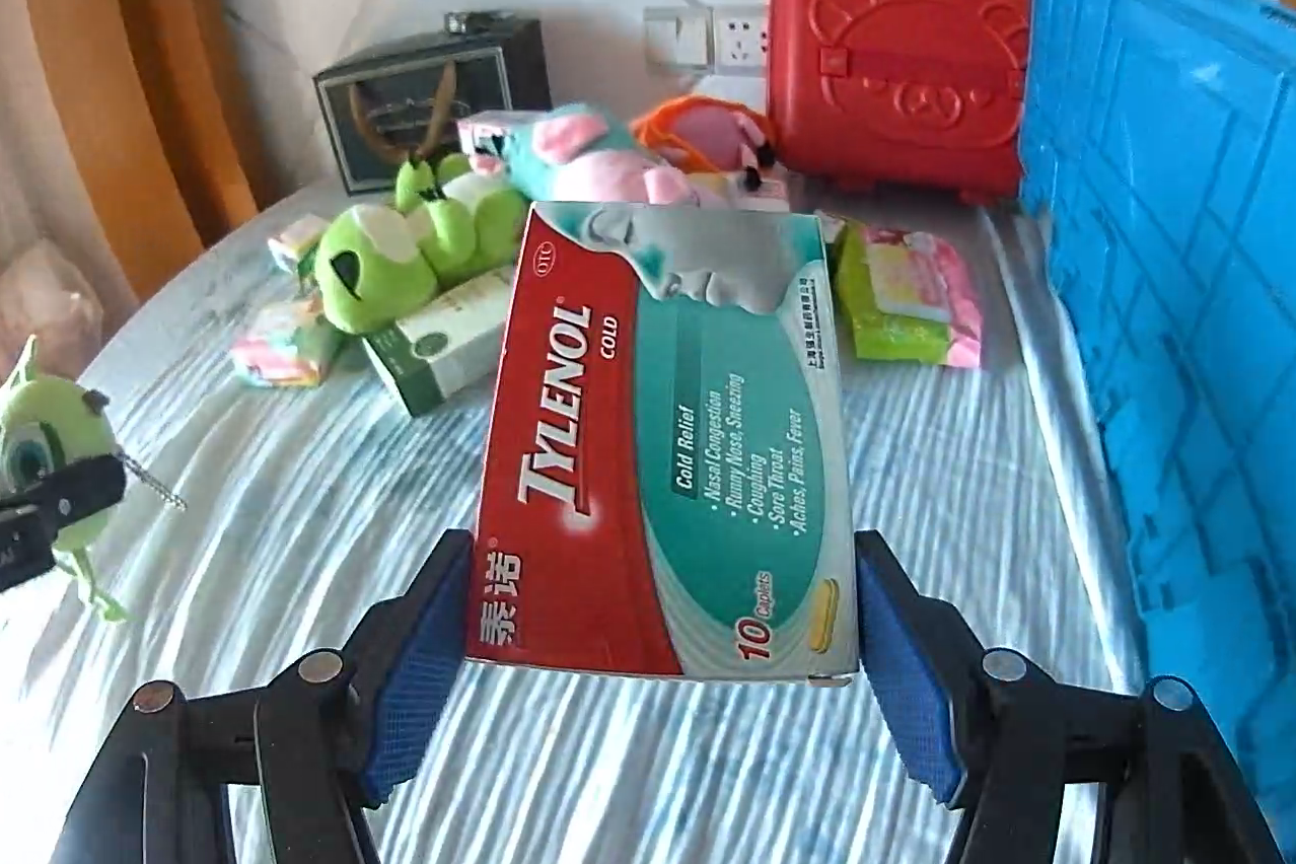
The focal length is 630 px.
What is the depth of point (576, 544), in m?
0.10
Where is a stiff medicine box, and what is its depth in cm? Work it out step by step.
Location: (666, 485)
Edge pixels: (491, 431), (844, 451)
Span in pixels = √((844 − 491)² + (451 − 431)²) = 354 px
Actual span ≈ 6.6 cm
Depth = focal length × actual span / span in pixels = 630 × 6.6 / 354 = 11.7 cm
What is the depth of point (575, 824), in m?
0.22
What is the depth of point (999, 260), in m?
0.49
